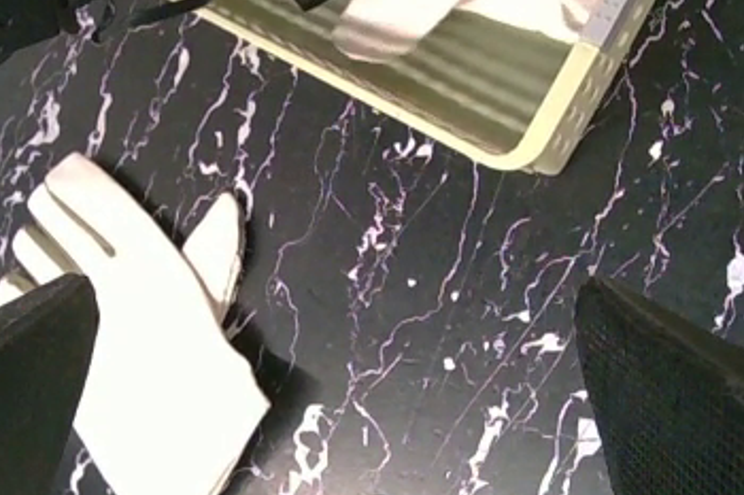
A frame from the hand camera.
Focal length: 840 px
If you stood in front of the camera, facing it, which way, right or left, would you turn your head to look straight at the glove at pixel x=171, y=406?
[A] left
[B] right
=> B
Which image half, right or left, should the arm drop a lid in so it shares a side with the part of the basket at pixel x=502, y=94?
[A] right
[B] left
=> A
